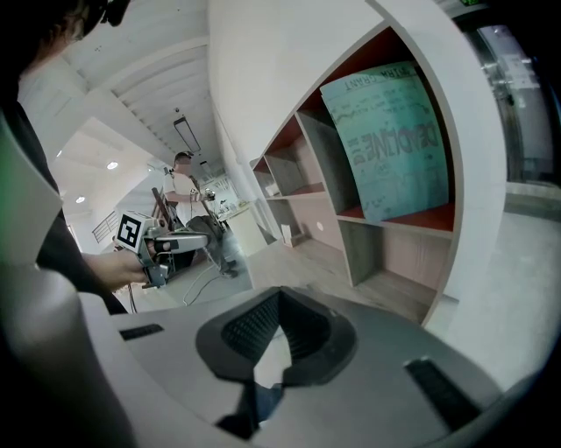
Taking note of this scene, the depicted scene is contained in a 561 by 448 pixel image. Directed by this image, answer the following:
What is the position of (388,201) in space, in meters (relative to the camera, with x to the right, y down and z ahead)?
(0.186, -0.036, 0.190)

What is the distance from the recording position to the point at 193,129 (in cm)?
208.5

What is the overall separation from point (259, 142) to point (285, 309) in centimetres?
95.7

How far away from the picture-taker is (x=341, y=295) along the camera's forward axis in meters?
0.394

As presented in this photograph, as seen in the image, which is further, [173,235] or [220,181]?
[220,181]

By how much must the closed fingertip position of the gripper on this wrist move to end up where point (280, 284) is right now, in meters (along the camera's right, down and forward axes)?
(0.007, 0.230, 0.460)

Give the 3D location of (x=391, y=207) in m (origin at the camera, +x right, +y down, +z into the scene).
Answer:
(0.194, -0.026, 0.192)

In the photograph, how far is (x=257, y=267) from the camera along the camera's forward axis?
2.583ft

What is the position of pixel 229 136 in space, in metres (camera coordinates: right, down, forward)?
(-0.704, -1.183, 1.546)

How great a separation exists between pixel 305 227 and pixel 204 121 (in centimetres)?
287.5

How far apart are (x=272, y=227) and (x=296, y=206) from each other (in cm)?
111.5

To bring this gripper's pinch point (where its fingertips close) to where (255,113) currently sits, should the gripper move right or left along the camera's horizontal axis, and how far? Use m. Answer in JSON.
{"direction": "left", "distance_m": 0.144}

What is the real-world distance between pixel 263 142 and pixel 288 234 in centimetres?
61.9

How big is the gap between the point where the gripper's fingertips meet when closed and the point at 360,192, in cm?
20.7

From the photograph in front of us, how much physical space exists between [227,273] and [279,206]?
1.376 meters

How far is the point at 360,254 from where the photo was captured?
0.383 metres

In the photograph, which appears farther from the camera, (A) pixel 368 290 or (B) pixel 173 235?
(A) pixel 368 290

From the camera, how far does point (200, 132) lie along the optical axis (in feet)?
7.541

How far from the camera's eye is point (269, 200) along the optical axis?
0.891m

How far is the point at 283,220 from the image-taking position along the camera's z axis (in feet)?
3.101

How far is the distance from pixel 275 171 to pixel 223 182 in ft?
15.942

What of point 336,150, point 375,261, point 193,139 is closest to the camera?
point 336,150

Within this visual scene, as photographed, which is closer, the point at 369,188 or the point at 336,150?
the point at 369,188

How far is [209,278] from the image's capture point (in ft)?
6.102

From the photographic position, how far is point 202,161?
381.5 cm

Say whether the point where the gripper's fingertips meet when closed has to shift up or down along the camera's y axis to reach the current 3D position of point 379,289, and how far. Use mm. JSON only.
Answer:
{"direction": "down", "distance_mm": 162}

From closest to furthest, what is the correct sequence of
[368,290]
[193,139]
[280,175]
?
[368,290] → [280,175] → [193,139]
